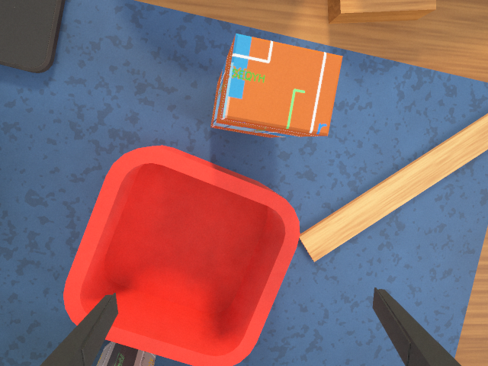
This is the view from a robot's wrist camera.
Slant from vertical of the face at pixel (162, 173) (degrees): 90°
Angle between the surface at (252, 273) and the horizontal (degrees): 90°
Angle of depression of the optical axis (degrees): 80°
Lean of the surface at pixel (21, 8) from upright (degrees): 90°
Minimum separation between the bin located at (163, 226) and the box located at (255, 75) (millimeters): 20 mm
